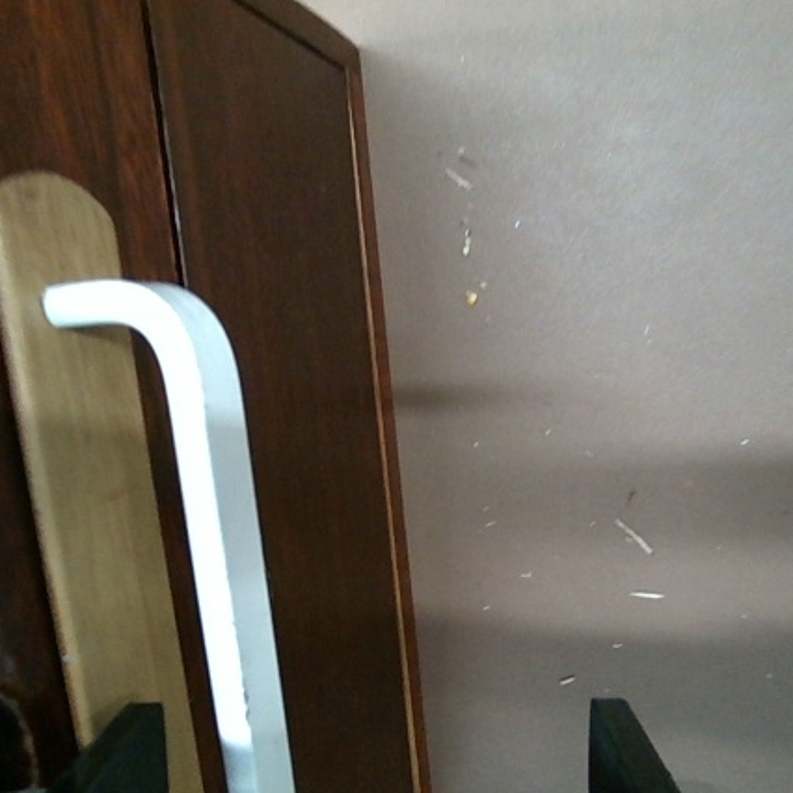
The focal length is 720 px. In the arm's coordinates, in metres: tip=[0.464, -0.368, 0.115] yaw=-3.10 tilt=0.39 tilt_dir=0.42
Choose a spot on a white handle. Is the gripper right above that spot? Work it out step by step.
White handle: pixel (188, 343)
Spot straight below the gripper: (513, 547)
Error right in the picture ≈ -0.020 m
Error up in the picture ≈ 0.089 m
Picture right, in the arm's axes = (cos(yaw), sin(yaw)) = (cos(-3.10), sin(-3.10)) = (-0.999, -0.042)
Picture up, in the arm's axes = (-sin(yaw), cos(yaw)) = (0.042, -0.999)
Move = error right × picture right + error up × picture up = -0.020 × (-0.999, -0.042) + 0.089 × (0.042, -0.999) = (0.024, -0.088) m
Target = tip + move = (0.464, -0.368) + (0.024, -0.088) = (0.488, -0.456) m
Distance to move = √(0.024² + (-0.088)²) = 0.091 m
Lined up (within 0.02 m)? 0.091 ≥ 0.02, so no
